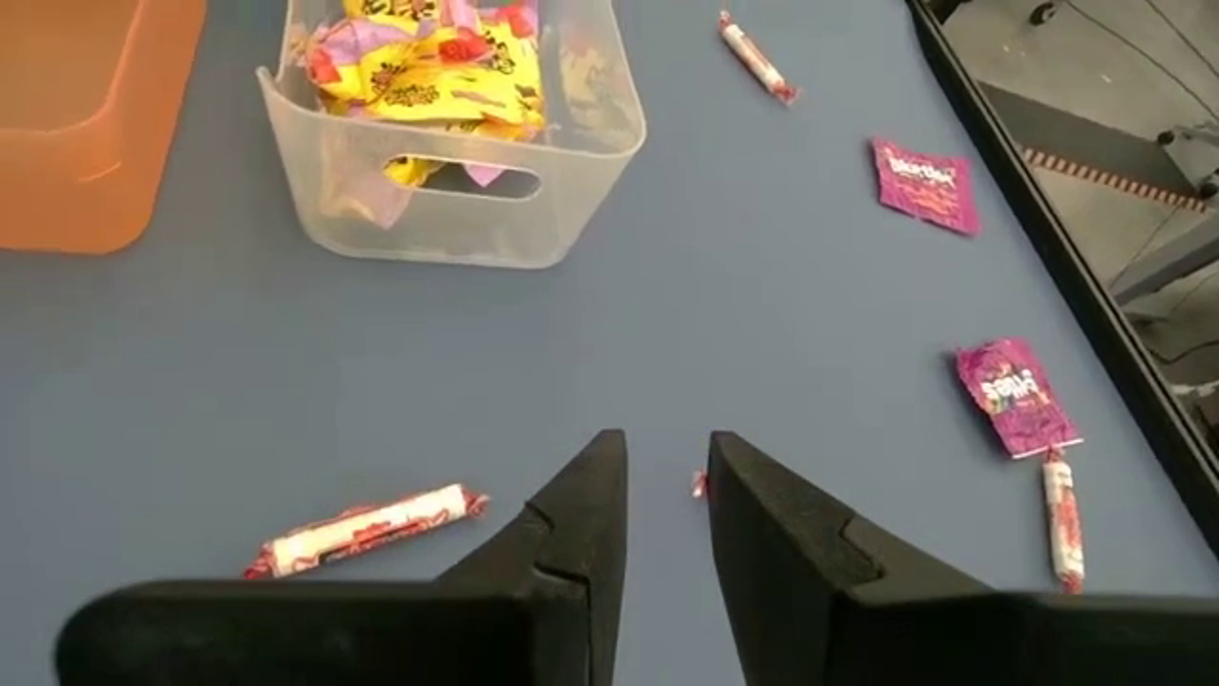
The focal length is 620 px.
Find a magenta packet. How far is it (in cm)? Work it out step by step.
Location: (1000, 370)
Opposite edges: (986, 345), (1044, 450)
Size in the image = sqrt((1044 - 986)^2 + (450 - 345)^2) = 120 px
Real size: about 6.8 cm
Depth = focal length * real size / size in the image = 620 * 6.8 / 120 = 35.1 cm
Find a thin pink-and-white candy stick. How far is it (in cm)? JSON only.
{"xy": [1059, 483], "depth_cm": 33.4}
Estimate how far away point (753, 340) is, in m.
0.325
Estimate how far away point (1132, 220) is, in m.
2.564
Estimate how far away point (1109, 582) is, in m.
0.322
